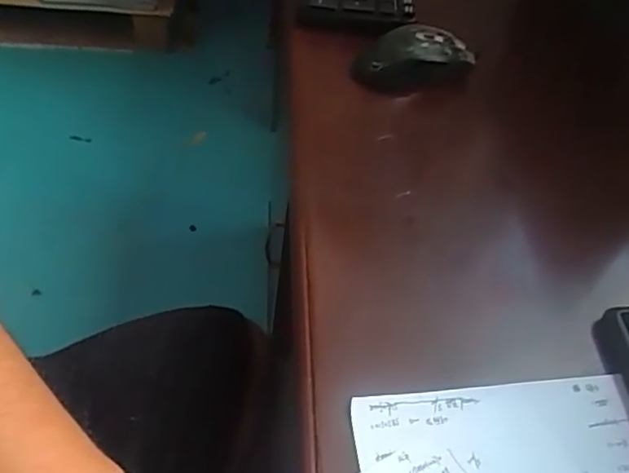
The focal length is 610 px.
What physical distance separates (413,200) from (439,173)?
0.04 m

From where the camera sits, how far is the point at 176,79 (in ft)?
4.97

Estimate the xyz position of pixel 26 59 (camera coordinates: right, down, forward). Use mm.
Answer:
(-714, -438, 1525)

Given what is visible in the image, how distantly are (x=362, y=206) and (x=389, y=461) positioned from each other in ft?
0.63

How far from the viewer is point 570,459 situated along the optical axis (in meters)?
0.37

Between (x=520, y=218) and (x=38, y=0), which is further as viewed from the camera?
(x=38, y=0)

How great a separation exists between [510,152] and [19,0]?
132.8 centimetres

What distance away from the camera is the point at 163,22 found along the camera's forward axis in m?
1.46

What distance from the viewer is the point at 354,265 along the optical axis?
0.44 meters

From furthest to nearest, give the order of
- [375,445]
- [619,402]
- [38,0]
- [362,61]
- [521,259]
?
1. [38,0]
2. [362,61]
3. [521,259]
4. [619,402]
5. [375,445]

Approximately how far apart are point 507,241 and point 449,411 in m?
0.15

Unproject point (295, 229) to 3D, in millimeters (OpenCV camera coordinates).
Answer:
(-14, -5, 445)

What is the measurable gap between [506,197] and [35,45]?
4.554 feet

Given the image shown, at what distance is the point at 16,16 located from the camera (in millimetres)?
1441

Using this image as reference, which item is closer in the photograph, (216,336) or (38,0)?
(216,336)

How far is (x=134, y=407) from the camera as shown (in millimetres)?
467

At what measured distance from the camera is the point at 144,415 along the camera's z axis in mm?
464

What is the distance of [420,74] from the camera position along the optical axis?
562mm

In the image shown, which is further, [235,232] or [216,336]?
[235,232]

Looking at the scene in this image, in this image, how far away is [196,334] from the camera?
53.6cm

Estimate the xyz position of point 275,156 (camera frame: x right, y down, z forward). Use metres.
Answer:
(-0.092, -0.188, 1.454)

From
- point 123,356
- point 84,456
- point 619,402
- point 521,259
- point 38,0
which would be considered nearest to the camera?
point 84,456

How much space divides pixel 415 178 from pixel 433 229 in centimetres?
5.1
